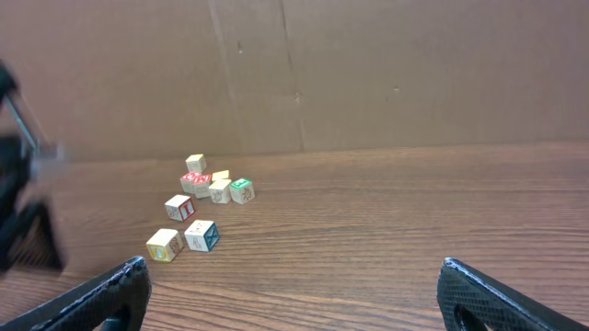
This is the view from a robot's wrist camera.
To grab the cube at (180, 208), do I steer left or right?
Left, judging by the image.
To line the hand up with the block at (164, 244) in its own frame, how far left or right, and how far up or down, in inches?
It's 6.6 inches left and 7.2 inches down.
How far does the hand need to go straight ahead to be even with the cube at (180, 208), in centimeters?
32.6 centimeters.
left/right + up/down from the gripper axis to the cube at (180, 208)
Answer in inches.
Go 7.0 inches left and 7.4 inches down.
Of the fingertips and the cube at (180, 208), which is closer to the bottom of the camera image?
The fingertips are closer to the bottom edge than the cube at (180, 208).
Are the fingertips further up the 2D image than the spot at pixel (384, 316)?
Yes.
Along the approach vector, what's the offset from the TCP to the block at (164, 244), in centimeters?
Roughly 23.5 centimeters.
